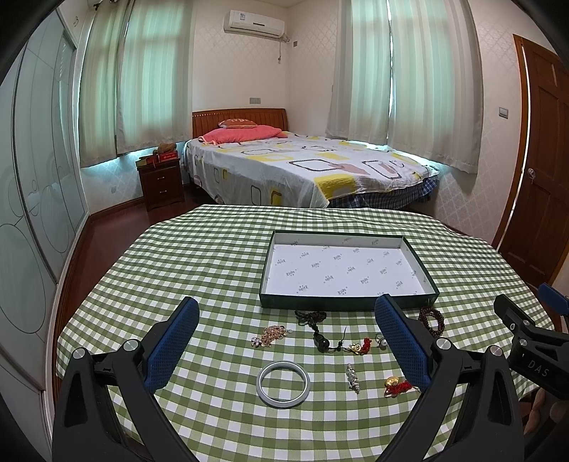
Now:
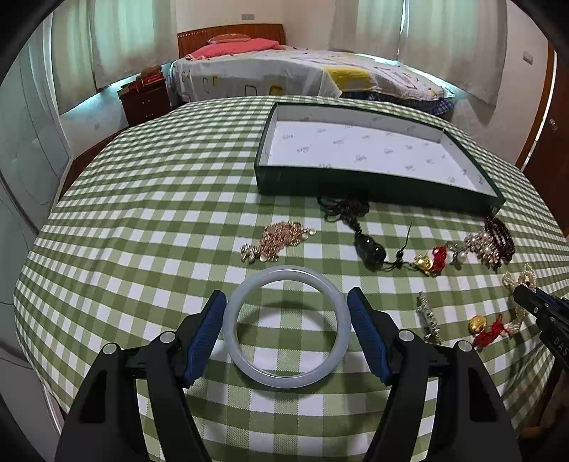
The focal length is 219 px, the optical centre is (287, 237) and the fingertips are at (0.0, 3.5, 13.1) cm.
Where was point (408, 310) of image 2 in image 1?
[341, 373]
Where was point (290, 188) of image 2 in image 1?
[279, 305]
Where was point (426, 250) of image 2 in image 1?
[360, 339]
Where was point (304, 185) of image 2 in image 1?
[288, 303]
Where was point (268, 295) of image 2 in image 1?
[265, 363]
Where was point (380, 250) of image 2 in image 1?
[326, 342]
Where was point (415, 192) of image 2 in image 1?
[359, 304]
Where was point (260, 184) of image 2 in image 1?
[262, 301]
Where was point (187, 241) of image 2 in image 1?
[220, 332]
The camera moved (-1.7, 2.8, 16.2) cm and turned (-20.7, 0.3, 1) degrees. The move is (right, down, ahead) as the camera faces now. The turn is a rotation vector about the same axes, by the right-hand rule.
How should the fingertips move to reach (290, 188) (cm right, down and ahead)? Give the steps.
Same point in image 1: (279, 305)
Lens distortion: too large to triangulate
Estimated depth ~ 20.5 cm
Right of the camera ~ 0.3 cm
Down from the camera ~ -4.8 cm
Offset = (right, down, depth) - fingertips = (0.3, -4.8, 20.5) - (0.0, 3.5, 13.1) = (0.3, -8.3, 7.4) cm
Would closing now pinch that exact spot? no
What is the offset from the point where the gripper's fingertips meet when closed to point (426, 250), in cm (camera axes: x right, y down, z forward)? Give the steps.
Same point in image 1: (360, 339)
Lens distortion: too large to triangulate
Estimated depth ~ 17.4 cm
Right of the camera ~ 13.0 cm
Down from the camera ~ 1.2 cm
Offset = (right, down, depth) - fingertips = (13.0, 1.2, 17.4) - (0.0, 3.5, 13.1) = (13.0, -2.3, 4.3) cm
Would closing now pinch that exact spot? no
